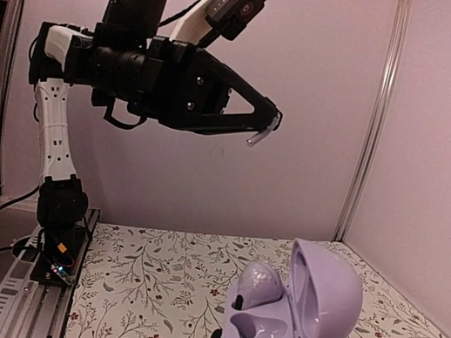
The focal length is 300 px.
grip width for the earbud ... 1.3 cm
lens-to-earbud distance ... 8.6 cm
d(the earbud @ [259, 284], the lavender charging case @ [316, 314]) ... 2.3 cm
